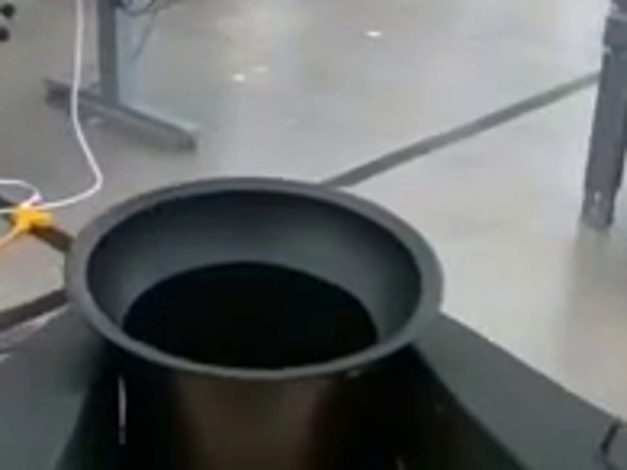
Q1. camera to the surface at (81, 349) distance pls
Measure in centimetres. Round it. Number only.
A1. 9

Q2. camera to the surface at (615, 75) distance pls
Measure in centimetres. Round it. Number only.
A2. 257

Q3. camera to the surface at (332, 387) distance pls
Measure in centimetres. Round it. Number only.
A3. 9

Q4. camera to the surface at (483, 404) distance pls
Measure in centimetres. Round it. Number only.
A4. 8

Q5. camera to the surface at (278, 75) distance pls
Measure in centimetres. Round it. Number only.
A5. 357

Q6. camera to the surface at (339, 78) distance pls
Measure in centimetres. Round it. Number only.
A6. 359

